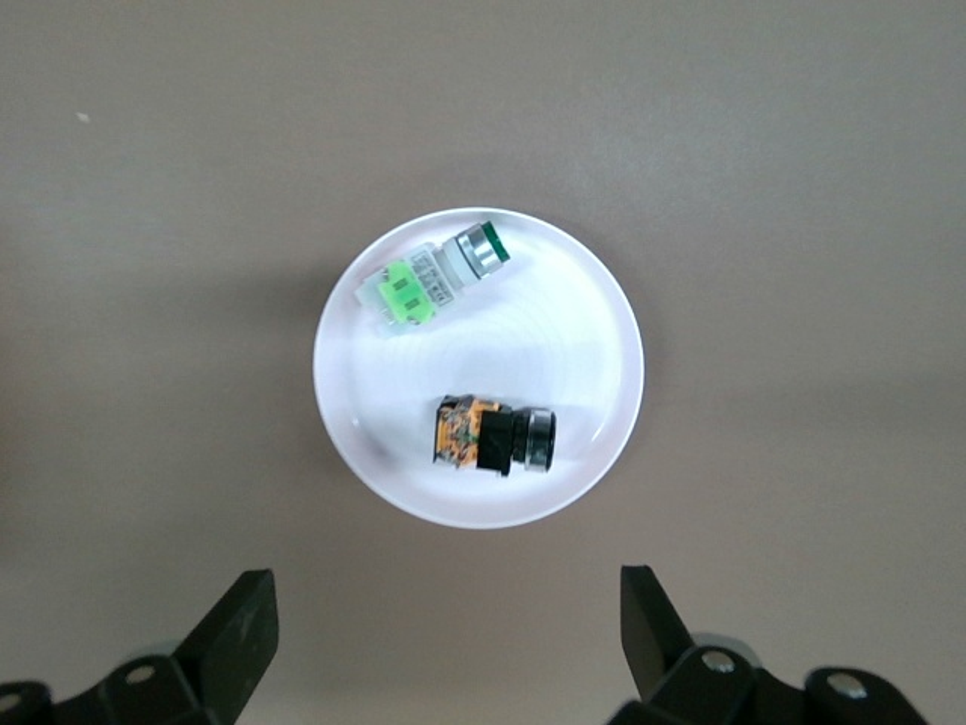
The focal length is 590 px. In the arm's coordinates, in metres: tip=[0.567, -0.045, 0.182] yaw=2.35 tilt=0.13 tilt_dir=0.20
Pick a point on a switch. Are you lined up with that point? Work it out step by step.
Switch: at (497, 435)
Where the gripper would land: (485, 399)
Gap right in the picture ≈ 0.007 m
Gap up in the picture ≈ -0.016 m
Picture right, in the arm's axes = (cos(yaw), sin(yaw)) = (cos(2.35), sin(2.35)) = (-0.703, 0.711)
Picture up, in the arm's axes = (-sin(yaw), cos(yaw)) = (-0.711, -0.703)
Move = gap right × picture right + gap up × picture up = 0.007 × (-0.703, 0.711) + (-0.016) × (-0.711, -0.703) = (0.006, 0.016) m
Goal = tip + move = (0.567, -0.045) + (0.006, 0.016) = (0.573, -0.029) m
Distance to move = √(0.006² + 0.016²) = 0.017 m
Lined up (within 0.02 m)? 0.017 < 0.02, so yes
